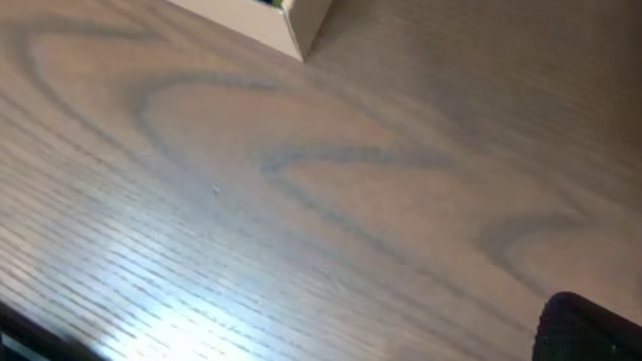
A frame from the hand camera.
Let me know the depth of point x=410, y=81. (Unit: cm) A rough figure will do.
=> 35
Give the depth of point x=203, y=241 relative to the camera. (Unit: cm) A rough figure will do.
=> 35
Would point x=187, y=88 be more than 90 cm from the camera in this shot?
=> no
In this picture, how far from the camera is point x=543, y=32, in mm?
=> 343
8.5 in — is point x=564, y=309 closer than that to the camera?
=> yes
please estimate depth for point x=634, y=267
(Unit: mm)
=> 339
